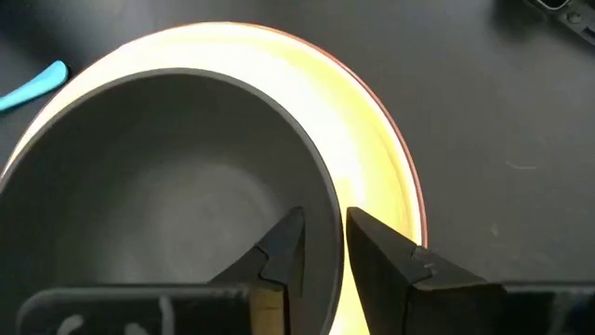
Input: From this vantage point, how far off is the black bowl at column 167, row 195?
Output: Somewhere near 159 millimetres.
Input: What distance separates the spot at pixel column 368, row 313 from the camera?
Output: Roughly 83 millimetres.
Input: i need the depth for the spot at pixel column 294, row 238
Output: It's 78 millimetres away.
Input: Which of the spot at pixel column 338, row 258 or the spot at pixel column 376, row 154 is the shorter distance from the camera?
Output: Looks like the spot at pixel column 338, row 258.
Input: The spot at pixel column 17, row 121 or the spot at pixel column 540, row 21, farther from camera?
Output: The spot at pixel column 17, row 121, by depth.
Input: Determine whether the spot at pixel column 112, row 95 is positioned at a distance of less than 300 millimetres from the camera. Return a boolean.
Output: true
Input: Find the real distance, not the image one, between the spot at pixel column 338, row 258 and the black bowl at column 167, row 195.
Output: It comes to 99 millimetres.
